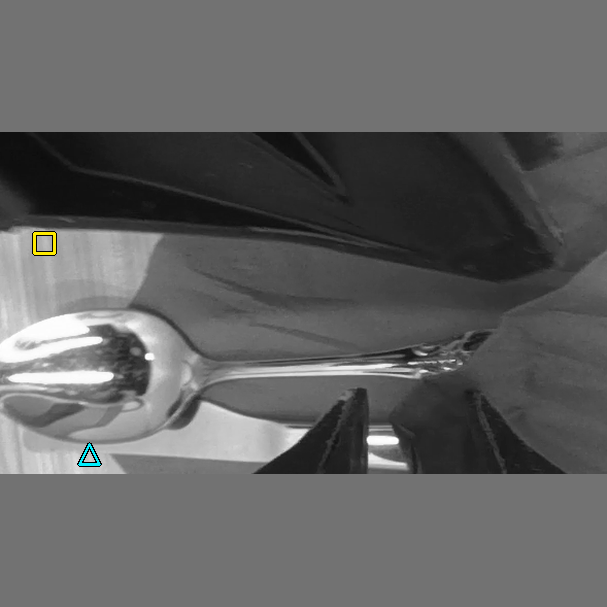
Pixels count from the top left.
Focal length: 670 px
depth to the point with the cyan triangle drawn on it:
9.9 inches
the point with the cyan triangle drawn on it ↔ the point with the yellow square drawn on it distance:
3.0 inches
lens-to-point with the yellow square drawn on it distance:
10.0 inches
